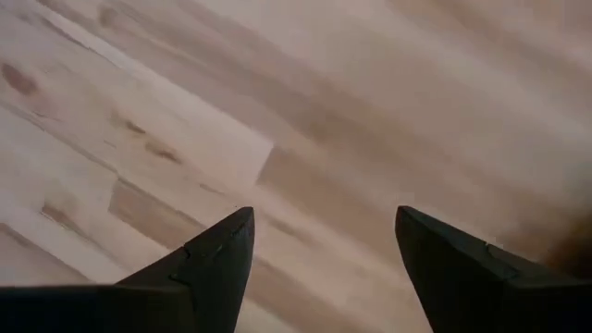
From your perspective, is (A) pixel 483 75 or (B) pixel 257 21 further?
(B) pixel 257 21

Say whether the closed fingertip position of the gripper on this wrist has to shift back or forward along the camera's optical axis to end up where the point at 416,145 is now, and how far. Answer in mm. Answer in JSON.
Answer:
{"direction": "forward", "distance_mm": 68}

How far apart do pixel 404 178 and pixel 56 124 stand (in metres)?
0.285

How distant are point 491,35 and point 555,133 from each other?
0.203ft

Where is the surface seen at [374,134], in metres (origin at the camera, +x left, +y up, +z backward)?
(-0.044, 0.019, -0.182)

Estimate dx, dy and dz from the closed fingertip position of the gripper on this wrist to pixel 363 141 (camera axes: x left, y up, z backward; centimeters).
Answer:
(-2.8, 3.3, -7.6)

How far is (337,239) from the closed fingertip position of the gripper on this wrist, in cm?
10.9

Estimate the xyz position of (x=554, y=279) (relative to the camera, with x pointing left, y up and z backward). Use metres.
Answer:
(-0.049, -0.022, -0.058)

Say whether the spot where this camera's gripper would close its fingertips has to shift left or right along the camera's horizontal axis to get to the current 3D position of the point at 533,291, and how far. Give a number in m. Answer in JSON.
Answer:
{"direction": "right", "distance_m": 0.030}

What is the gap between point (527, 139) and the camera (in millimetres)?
160

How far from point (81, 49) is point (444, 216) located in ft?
0.926

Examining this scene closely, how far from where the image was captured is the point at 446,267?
7.6 centimetres

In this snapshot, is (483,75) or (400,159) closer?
(483,75)

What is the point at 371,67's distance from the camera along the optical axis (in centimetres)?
17.0

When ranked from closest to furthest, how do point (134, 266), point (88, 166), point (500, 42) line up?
point (500, 42)
point (88, 166)
point (134, 266)

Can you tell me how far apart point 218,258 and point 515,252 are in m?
0.187

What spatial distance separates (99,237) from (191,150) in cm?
15.2

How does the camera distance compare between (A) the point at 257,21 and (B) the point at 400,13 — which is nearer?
(B) the point at 400,13

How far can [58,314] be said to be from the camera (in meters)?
0.036

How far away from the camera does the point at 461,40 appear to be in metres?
0.154

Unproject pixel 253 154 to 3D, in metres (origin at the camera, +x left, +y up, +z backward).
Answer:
(0.033, 0.008, -0.209)

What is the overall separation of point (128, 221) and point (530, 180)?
304 mm

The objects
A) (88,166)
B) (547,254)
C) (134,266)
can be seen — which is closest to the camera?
(547,254)

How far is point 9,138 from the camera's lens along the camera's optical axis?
0.275 metres

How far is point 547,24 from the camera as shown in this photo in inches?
5.62

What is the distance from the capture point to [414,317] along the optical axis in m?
0.214

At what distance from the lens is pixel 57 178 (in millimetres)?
276
